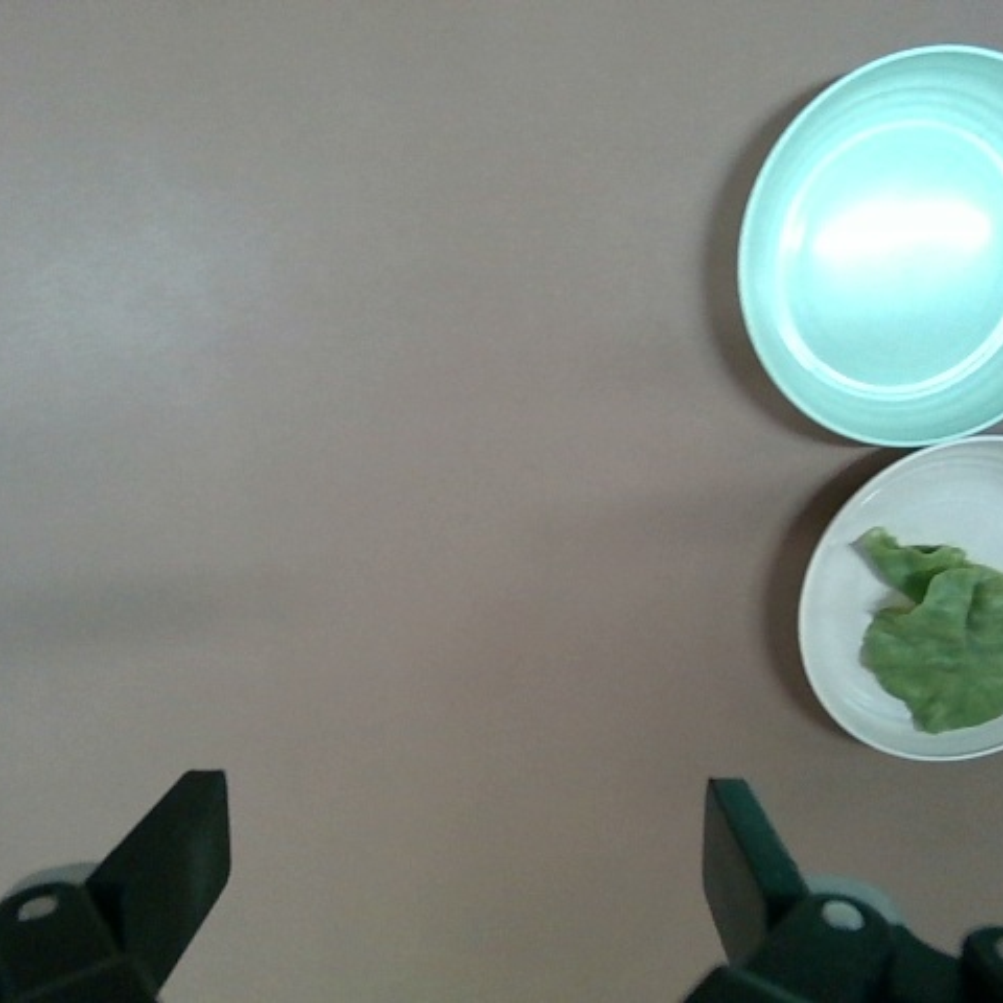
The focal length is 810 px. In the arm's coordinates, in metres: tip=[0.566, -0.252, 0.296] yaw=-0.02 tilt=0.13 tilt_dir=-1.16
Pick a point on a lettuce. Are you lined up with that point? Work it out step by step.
Lettuce: pixel (949, 644)
Where the gripper would land: (471, 512)
Offset right in the picture ~ 0.279 m
Offset up in the picture ~ -0.084 m
Picture right, in the arm's axes = (cos(yaw), sin(yaw)) = (cos(-0.02), sin(-0.02)) = (1.000, -0.020)
Picture up, in the arm's axes = (-sin(yaw), cos(yaw)) = (0.020, 1.000)
Move = offset right * picture right + offset up * picture up = 0.279 * (1.000, -0.020) + (-0.084) * (0.020, 1.000) = (0.277, -0.090) m
Target = tip + move = (0.566, -0.252) + (0.277, -0.090) = (0.843, -0.342) m
Distance to move = sqrt(0.277**2 + (-0.090)**2) = 0.291 m
Lined up (within 0.02 m)? 0.291 >= 0.02, so no
